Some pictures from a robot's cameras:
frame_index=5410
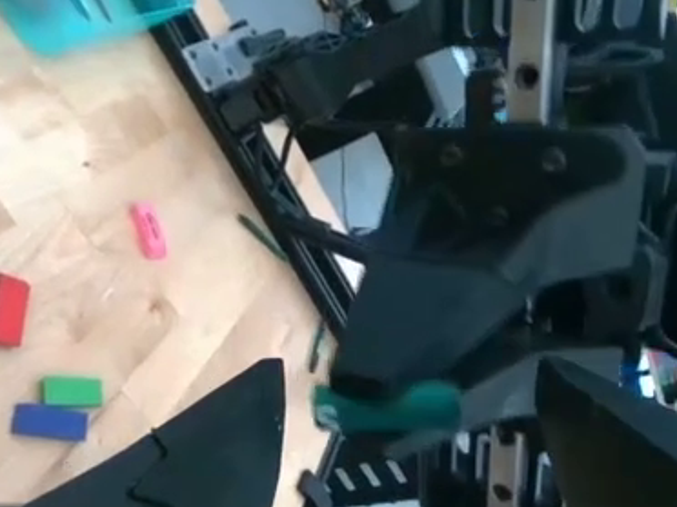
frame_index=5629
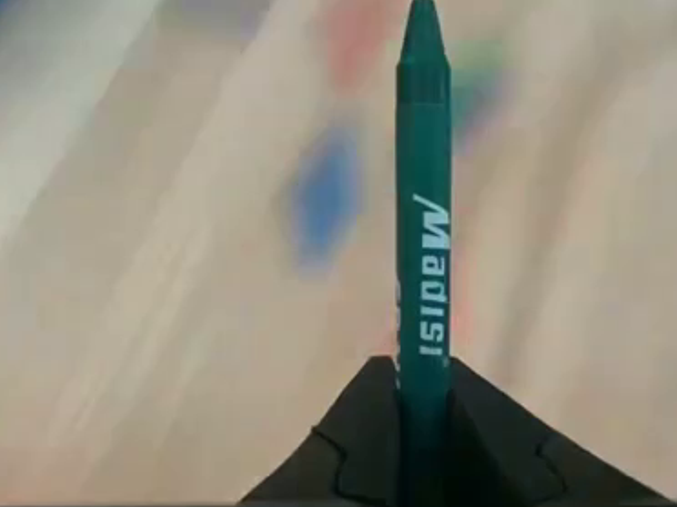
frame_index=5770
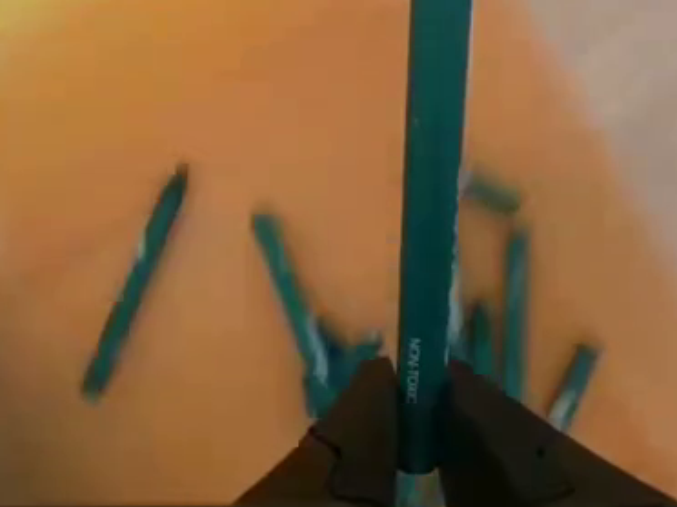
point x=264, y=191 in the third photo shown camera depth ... 212 mm
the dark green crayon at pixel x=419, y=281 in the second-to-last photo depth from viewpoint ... 81 mm
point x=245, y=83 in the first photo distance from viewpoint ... 668 mm
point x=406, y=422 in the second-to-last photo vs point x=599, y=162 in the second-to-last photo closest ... point x=406, y=422 in the second-to-last photo
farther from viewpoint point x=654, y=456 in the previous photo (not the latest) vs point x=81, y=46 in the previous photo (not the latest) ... point x=654, y=456 in the previous photo (not the latest)
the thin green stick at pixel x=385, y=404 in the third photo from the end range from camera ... 98 mm
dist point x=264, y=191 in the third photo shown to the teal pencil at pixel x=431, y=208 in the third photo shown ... 136 mm
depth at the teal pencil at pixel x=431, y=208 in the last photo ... 82 mm
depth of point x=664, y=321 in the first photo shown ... 156 mm
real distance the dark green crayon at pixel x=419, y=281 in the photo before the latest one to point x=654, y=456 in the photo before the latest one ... 341 mm
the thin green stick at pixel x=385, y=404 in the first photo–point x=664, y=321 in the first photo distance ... 100 mm
